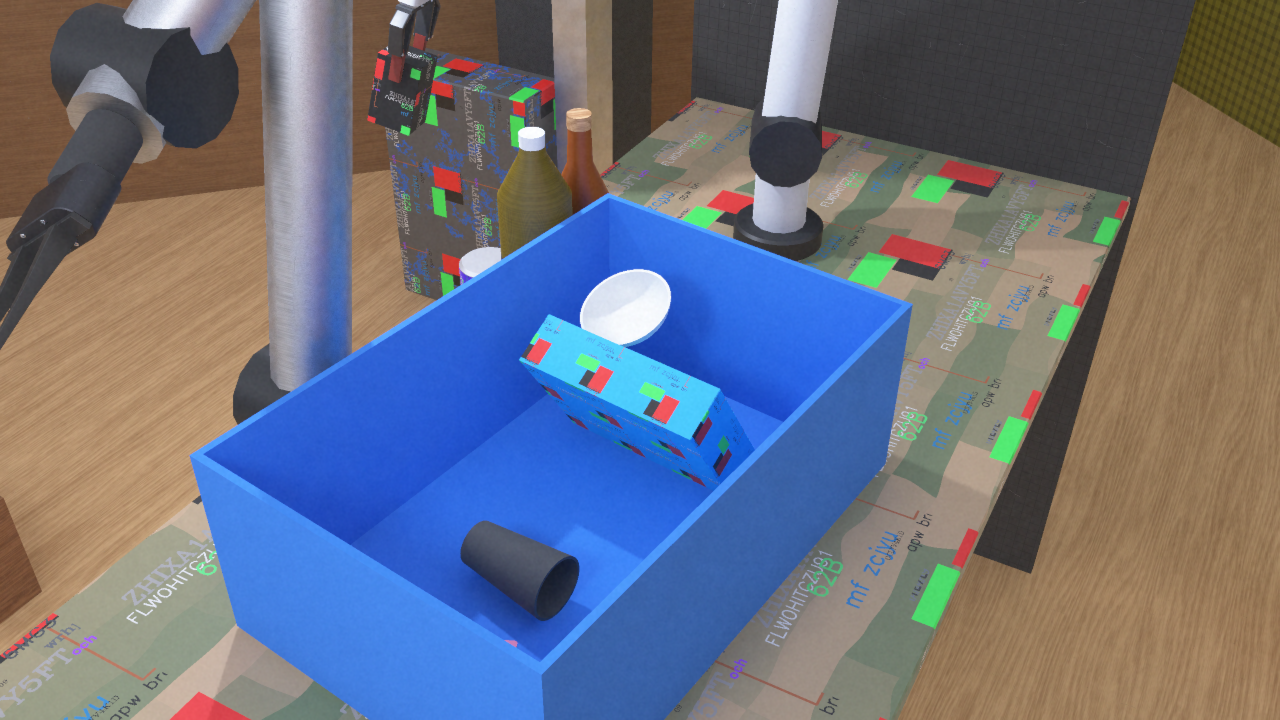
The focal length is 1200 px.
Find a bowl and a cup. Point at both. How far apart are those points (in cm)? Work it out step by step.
Bowl: pixel (627, 307), depth ≈ 135.2 cm
Cup: pixel (521, 568), depth ≈ 115.6 cm
Gap across the image ≈ 27.8 cm
Depth gap = 135.2 − 115.6 = 19.6 cm
Straight-line distance = √(gap across the image² + depth gap²) = √(27.8² + 19.6²) = 34.0 cm
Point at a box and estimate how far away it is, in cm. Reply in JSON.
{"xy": [638, 402], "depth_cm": 122.1}
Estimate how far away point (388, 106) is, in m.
1.697
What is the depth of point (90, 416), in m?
2.782
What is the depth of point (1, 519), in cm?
220.4
